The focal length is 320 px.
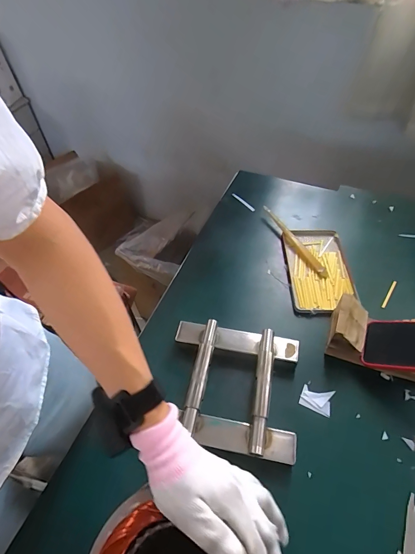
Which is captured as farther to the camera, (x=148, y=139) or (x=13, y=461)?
(x=148, y=139)

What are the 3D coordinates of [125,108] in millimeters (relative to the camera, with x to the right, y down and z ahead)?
(-369, -758, 1438)

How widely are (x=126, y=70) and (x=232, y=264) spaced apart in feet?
3.77

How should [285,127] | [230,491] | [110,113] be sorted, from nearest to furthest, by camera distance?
1. [230,491]
2. [285,127]
3. [110,113]

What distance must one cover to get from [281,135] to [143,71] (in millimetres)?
617

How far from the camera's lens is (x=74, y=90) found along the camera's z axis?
55.33 inches

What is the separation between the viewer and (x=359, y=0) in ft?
2.94

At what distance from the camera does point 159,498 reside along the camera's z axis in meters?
0.27

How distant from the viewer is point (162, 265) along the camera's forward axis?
1029mm

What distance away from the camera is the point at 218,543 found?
0.821ft

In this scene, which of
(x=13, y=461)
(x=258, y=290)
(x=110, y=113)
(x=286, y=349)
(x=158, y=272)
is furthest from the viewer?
(x=110, y=113)

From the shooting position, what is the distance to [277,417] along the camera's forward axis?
1.507 feet

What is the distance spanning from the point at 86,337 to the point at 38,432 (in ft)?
0.82

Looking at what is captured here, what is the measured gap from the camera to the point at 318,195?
769 millimetres

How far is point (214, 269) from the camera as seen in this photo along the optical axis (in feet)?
2.13

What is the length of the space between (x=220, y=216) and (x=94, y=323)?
20.35 inches

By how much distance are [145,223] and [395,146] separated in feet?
3.85

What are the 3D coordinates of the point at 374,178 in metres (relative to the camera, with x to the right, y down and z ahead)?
(0.703, -0.412, 1.345)

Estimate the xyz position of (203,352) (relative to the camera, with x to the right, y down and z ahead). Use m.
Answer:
(-0.006, 0.113, 0.481)

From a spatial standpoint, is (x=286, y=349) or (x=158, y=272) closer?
(x=286, y=349)

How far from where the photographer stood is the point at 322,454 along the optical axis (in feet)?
1.41

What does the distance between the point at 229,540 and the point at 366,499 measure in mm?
240
